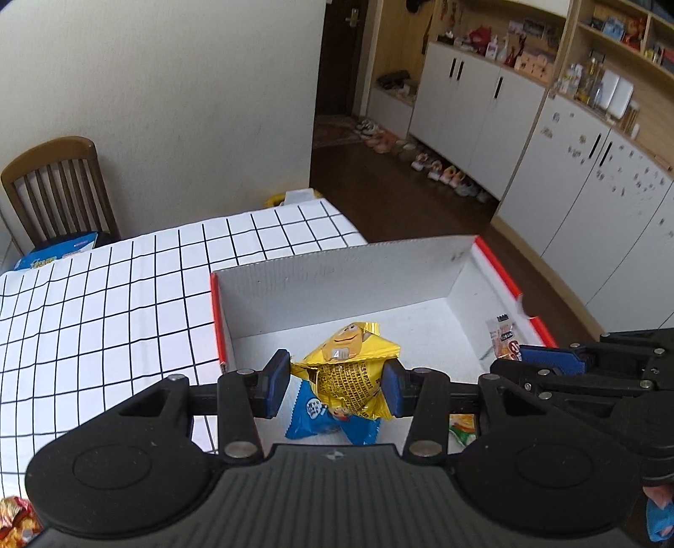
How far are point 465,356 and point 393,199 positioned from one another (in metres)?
1.705

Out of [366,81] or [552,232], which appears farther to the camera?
[366,81]

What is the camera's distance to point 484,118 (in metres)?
1.606

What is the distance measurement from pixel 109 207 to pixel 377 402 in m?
1.041

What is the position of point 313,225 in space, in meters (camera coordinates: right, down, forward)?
(-0.031, -0.084, 0.470)

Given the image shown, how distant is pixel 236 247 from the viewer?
16.64 inches

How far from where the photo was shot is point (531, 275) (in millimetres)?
1581

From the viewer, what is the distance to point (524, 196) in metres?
1.548

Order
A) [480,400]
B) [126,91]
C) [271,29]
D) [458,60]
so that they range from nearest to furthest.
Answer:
[480,400] → [126,91] → [271,29] → [458,60]

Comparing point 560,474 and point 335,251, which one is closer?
point 560,474

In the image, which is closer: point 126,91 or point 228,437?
point 228,437

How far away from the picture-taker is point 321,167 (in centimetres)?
209.4

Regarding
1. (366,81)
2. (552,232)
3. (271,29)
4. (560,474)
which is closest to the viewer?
(560,474)

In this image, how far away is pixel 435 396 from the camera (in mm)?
86

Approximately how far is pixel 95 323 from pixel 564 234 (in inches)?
75.25

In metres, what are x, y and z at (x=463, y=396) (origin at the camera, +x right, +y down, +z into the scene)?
(0.043, 0.038, 0.093)

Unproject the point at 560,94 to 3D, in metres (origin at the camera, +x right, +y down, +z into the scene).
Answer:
(1.192, -0.983, 1.110)

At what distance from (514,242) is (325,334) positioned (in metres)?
1.796

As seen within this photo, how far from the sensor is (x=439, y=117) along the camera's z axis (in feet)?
6.329

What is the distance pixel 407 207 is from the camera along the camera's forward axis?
1.882 meters

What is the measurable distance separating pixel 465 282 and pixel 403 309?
0.274 feet

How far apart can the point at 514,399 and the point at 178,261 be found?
0.417m

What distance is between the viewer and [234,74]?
0.832 m
